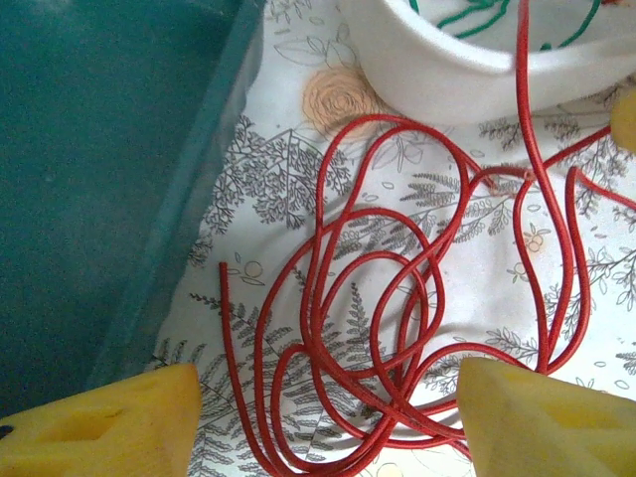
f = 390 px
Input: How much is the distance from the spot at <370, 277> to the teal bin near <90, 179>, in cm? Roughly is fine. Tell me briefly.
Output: Between the spot at <370, 277> and the teal bin near <90, 179>, the distance is 13 cm.
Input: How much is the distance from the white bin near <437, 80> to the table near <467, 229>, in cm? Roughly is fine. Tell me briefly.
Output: Between the white bin near <437, 80> and the table near <467, 229>, the distance is 7 cm.
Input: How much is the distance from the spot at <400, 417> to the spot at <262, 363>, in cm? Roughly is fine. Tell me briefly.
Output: Between the spot at <400, 417> and the spot at <262, 363>, the distance is 6 cm.
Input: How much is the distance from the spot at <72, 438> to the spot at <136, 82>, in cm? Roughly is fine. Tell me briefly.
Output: Between the spot at <72, 438> and the spot at <136, 82>, the distance is 16 cm.
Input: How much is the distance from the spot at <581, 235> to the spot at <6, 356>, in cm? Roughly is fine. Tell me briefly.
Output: Between the spot at <581, 235> and the spot at <6, 356>, the distance is 25 cm.
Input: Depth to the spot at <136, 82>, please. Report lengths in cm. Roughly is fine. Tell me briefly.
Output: The spot at <136, 82> is at a depth of 18 cm.
